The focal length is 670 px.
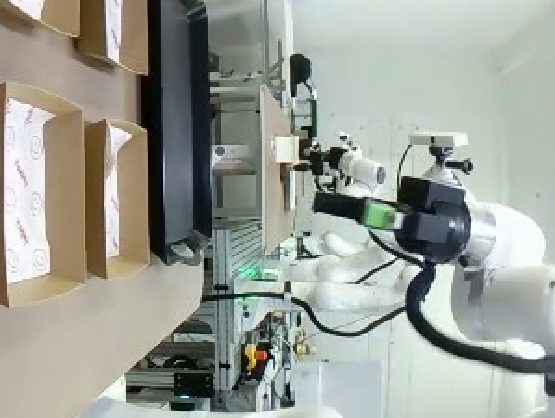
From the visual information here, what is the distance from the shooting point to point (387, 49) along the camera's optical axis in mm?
5022

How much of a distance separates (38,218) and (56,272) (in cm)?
4.9

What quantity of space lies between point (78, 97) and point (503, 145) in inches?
187.52

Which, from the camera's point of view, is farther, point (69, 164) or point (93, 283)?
point (93, 283)

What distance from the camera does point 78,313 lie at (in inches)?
22.63

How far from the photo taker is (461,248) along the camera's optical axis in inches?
30.91

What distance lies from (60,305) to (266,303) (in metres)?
2.466

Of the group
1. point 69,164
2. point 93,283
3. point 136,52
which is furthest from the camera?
point 136,52

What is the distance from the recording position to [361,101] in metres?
5.045

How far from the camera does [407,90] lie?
4999 mm

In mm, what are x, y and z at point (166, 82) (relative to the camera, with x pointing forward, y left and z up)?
(864, 143, 167)

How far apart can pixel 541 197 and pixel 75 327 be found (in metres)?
4.340

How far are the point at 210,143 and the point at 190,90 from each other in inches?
3.72

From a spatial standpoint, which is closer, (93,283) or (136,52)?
(93,283)

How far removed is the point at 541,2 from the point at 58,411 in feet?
14.996

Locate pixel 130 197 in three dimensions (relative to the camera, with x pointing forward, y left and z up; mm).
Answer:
(704, 155, 13)

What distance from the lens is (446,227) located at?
0.761 metres

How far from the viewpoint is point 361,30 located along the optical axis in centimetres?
482.6

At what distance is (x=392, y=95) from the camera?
16.447ft

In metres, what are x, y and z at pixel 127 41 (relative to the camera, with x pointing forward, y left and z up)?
(0.692, 0.156, 0.181)

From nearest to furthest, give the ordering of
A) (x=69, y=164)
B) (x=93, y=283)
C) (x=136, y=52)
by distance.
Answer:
1. (x=69, y=164)
2. (x=93, y=283)
3. (x=136, y=52)

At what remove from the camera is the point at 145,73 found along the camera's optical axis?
0.726 m
